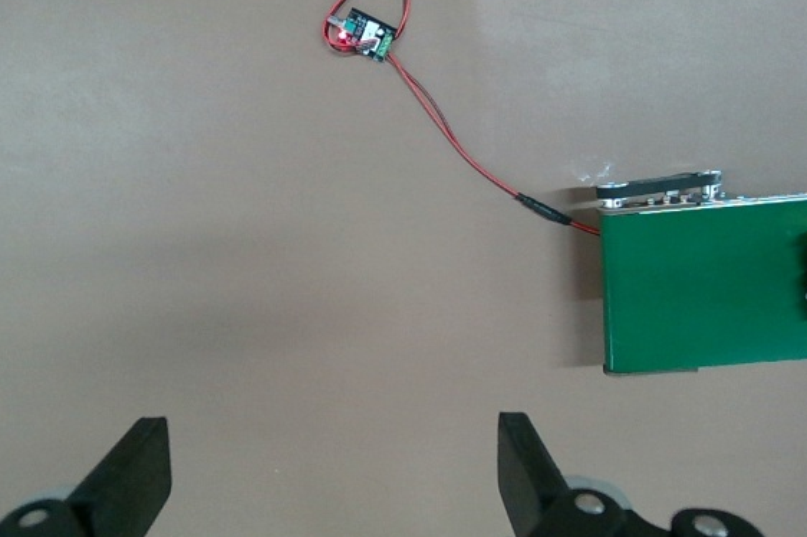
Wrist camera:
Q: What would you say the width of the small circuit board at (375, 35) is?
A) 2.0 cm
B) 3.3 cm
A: B) 3.3 cm
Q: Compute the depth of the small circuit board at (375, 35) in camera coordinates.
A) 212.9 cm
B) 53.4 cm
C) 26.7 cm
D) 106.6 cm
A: B) 53.4 cm
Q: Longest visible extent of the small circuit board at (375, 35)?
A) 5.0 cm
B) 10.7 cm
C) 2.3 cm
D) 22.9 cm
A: A) 5.0 cm
